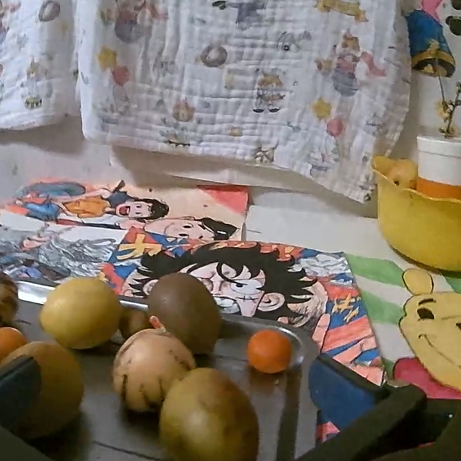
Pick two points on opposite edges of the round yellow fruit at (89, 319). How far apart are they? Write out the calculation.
Physical size: about 5.6 cm
Edges: (53, 290), (111, 336)
Apparent size = sqrt((111 - 53)^2 + (336 - 290)^2) = 74 px
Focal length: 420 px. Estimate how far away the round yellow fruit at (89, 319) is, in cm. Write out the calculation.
Distance from the camera = focal length * physical size / apparent size = 420 * 5.6 / 74 = 31.8 cm
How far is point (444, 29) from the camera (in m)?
0.43
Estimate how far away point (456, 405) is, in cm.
7.5
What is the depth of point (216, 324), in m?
0.30
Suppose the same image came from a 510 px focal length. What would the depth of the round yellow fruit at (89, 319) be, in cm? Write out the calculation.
Distance from the camera = focal length * physical size / apparent size = 510 * 5.6 / 74 = 38.6 cm
